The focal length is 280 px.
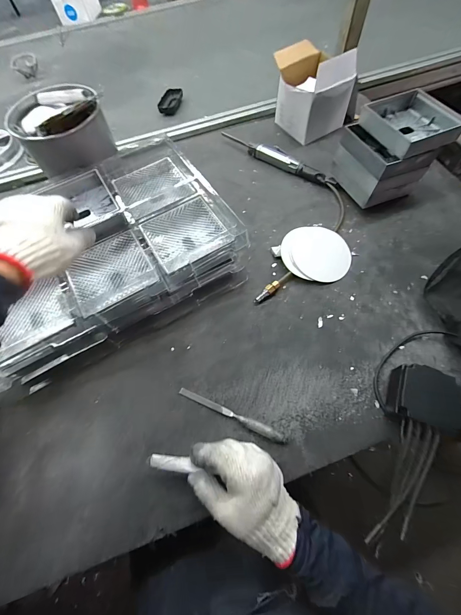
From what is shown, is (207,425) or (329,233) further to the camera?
(329,233)

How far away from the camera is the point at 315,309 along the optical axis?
1.703ft

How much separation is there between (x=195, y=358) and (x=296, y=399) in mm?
181

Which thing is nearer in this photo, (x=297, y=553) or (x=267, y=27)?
(x=297, y=553)

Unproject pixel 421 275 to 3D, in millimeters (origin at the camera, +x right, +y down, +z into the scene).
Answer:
(373, -63, 545)

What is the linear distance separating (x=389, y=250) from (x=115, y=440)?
622 mm

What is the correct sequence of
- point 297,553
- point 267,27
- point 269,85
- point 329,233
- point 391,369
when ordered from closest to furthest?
point 297,553 → point 391,369 → point 329,233 → point 269,85 → point 267,27

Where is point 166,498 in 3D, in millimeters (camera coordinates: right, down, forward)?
(-91, 270, 395)

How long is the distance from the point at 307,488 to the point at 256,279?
1.08 meters

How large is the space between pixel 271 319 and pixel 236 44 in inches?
43.76

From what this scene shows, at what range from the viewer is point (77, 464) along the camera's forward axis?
16.68 inches

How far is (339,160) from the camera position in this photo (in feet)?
2.02

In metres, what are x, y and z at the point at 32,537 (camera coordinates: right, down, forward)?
(-0.272, 0.316, 0.384)

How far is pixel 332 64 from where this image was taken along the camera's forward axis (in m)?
0.59

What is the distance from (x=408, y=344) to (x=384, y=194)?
320mm

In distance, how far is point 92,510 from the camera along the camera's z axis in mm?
394

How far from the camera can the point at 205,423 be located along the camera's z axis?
437 millimetres

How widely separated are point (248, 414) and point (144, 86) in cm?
105.8

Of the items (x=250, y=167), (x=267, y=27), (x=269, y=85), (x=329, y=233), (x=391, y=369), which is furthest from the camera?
(x=267, y=27)

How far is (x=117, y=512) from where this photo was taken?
0.39m

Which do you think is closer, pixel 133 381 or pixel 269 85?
pixel 133 381

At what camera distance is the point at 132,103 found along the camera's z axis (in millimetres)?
868

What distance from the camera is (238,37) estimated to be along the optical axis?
103.9cm
